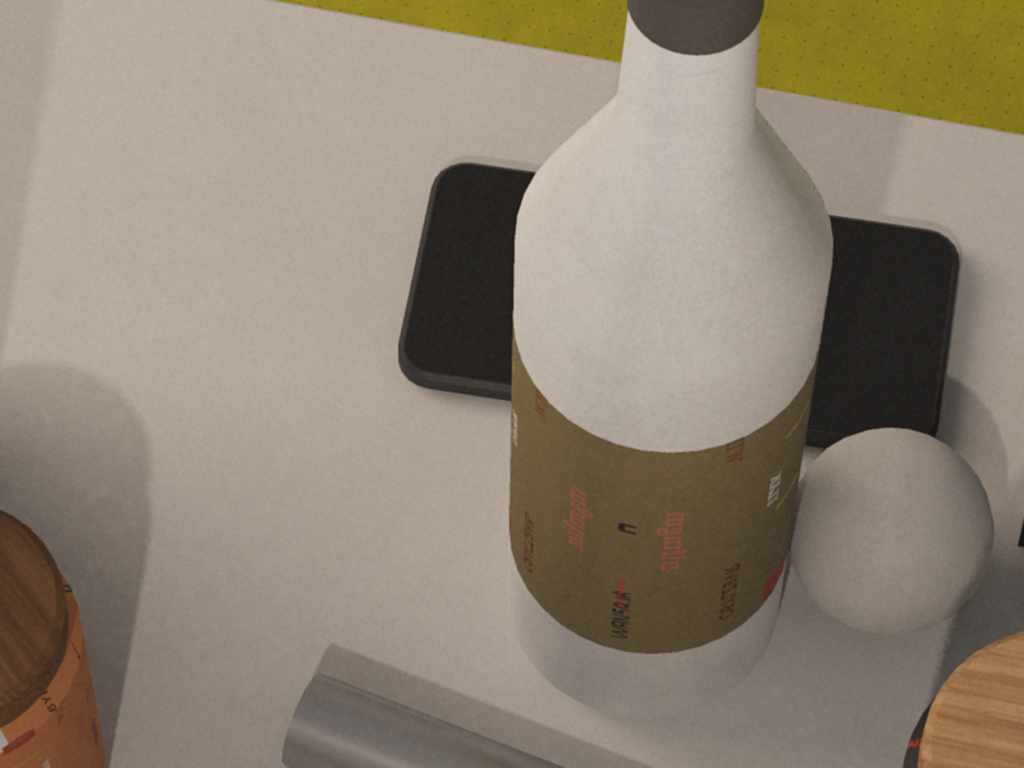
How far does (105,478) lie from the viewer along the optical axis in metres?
1.110

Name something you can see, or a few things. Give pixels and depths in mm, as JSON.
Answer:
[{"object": "ball", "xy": [891, 531], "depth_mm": 1044}]

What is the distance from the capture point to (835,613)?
1064mm

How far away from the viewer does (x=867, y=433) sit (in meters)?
1.067

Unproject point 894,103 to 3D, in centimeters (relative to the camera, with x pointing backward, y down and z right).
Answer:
(-204.7, -14.7, 20.1)

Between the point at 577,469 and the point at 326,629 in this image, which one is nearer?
the point at 577,469

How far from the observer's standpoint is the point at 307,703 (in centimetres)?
104.6

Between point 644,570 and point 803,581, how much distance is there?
8.2cm

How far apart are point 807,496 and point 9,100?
283 millimetres

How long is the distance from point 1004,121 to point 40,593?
1145 millimetres

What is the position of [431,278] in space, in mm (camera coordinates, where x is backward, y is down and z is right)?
(-1135, -31, -23)

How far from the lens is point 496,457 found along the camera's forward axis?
111.5 cm

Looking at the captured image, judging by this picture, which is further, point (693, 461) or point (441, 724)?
point (441, 724)

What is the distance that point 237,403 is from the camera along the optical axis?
3.684ft

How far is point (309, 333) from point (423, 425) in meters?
0.045

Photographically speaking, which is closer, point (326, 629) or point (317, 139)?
point (326, 629)

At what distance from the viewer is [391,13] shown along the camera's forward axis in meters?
2.073

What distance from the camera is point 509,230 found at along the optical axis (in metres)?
1.144
